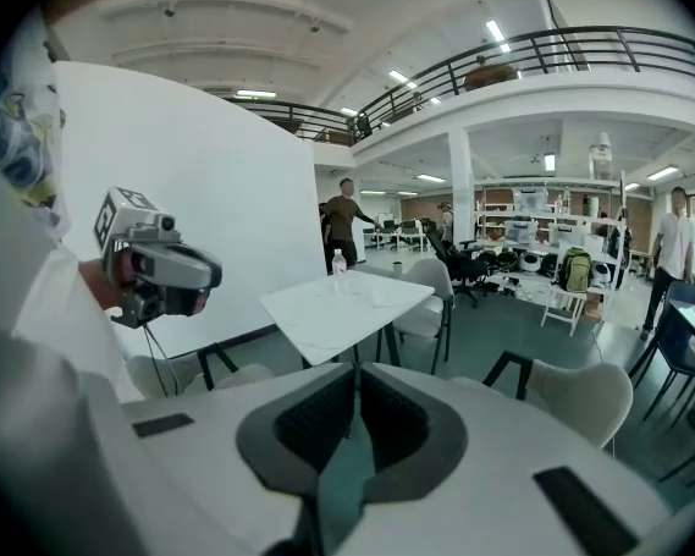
Which of the two, pixel <304, 362> or pixel <268, 320>, is further from the camera?
=> Pixel <268, 320> is further.
how far away is pixel <451, 139> from the camera in this shot
Report lengths in m.
=> Roughly 2.09 m from the viewpoint.
Compare pixel <433, 148> with pixel <419, 293>: which one is closer to the camera?
=> I'd say pixel <419, 293>.
Is it pixel <243, 230> or pixel <326, 120> that's closer to the camera?
=> Pixel <243, 230> is nearer.
